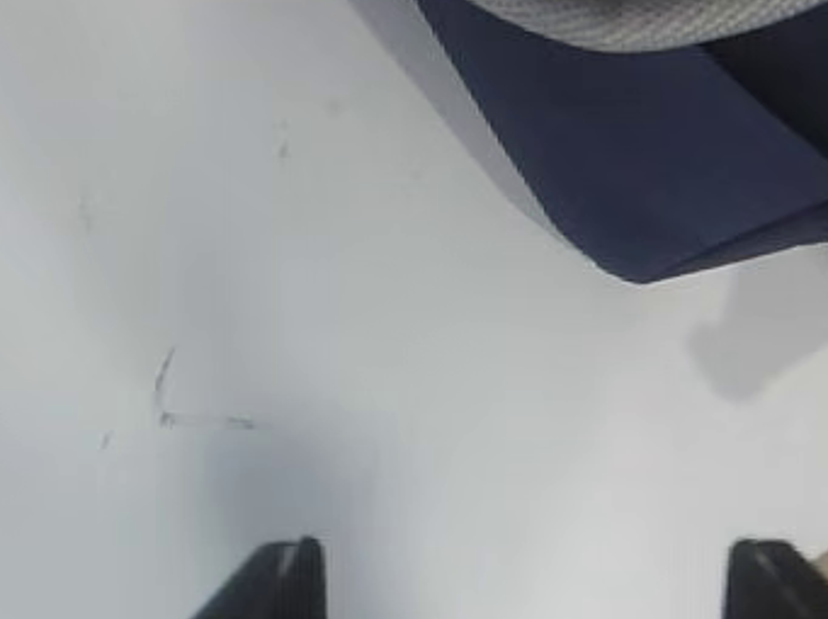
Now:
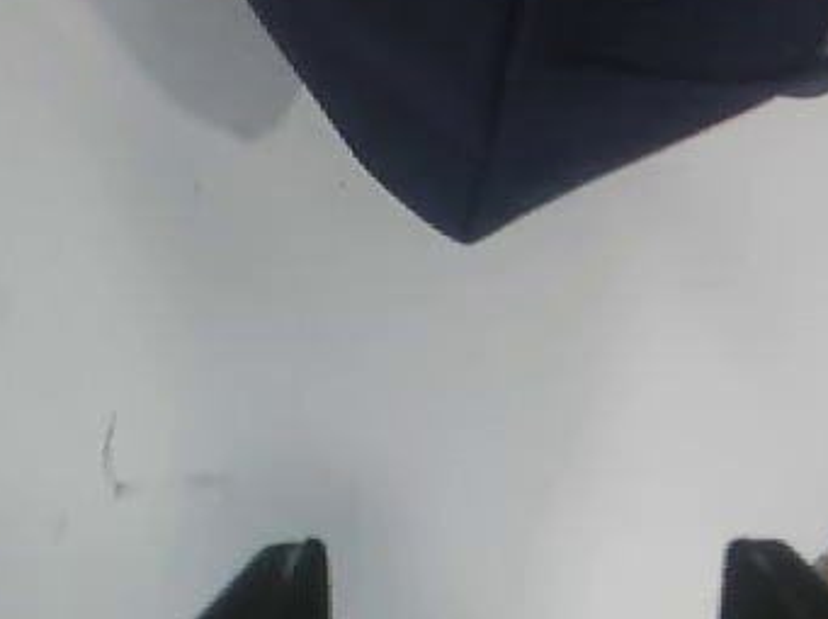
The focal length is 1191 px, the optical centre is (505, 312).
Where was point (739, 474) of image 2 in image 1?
[720, 502]
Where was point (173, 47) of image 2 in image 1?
[288, 13]
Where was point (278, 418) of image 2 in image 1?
[322, 378]
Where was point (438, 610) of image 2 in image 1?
[436, 583]
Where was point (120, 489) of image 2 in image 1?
[166, 418]
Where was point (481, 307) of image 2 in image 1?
[522, 307]
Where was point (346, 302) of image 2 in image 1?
[402, 280]
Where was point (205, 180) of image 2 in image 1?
[295, 143]
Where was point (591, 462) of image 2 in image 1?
[594, 469]
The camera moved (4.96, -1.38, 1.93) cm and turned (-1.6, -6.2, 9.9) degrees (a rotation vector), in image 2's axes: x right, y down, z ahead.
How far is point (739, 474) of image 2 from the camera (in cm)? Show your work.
Same point in image 1: (720, 502)
Lens distortion: small
Corrected for the turn = (720, 502) rotated by (1.6, 6.2, -9.9) degrees = (882, 421)
Disparity in x = 882 - 739 = 143 px
Pixels from centre = 882 - 505 = 377 px
Depth = (focal length × move right - pixels from centre × move ahead) / disparity = (1191 × 4.96 - 377 × 1.93) / 143 = (5907.36 - 727.61) / 143 = 5179.75 / 143 = 36.2 cm
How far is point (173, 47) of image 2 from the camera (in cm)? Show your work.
Same point in image 1: (288, 13)
Lens distortion: small
Corrected for the turn = (288, 13) rotated by (1.6, 6.2, -9.9) degrees = (367, 13)
Disparity in x = 367 - 173 = 194 px
Pixels from centre = 367 - 505 = -138 px
Depth = (focal length × move right - pixels from centre × move ahead) / disparity = (1191 × 4.96 - (-138) × 1.93) / 194 = (5907.36 - (-266.34)) / 194 = 6173.7 / 194 = 31.8 cm
